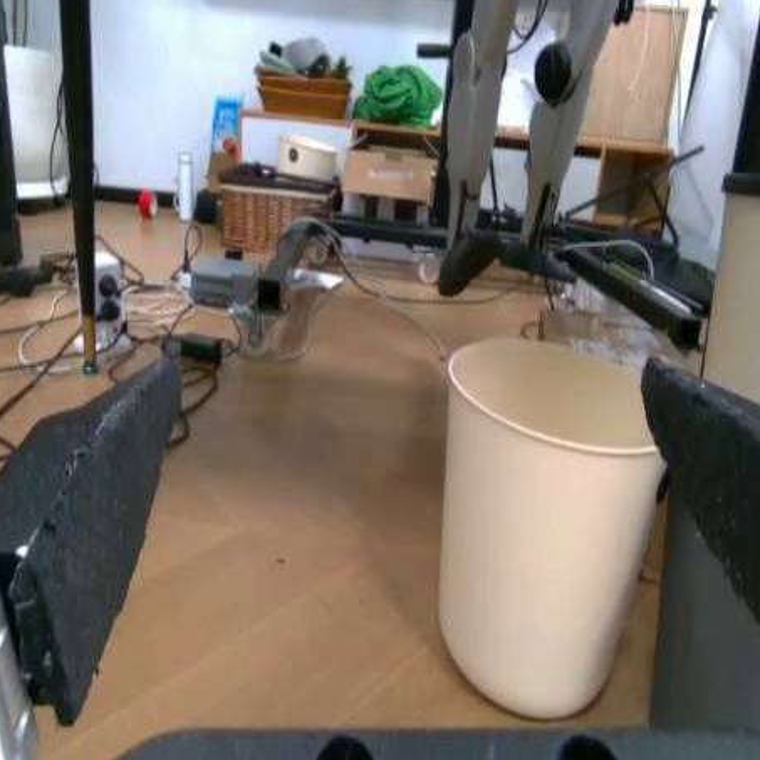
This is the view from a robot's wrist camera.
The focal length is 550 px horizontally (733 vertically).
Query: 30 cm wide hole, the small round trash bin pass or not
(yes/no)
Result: Yes.
